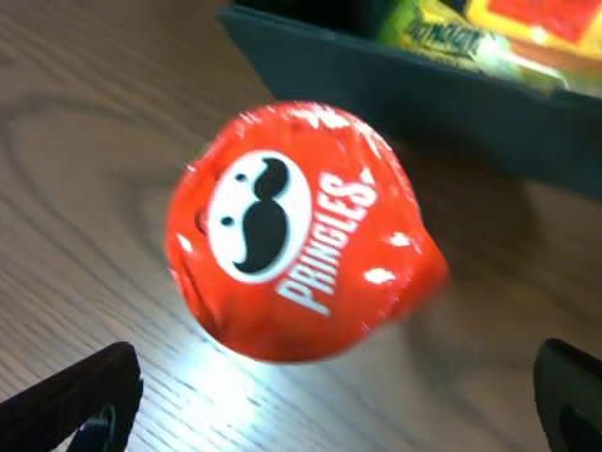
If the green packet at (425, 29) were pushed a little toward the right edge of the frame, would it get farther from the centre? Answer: yes
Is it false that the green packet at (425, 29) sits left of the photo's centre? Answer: yes
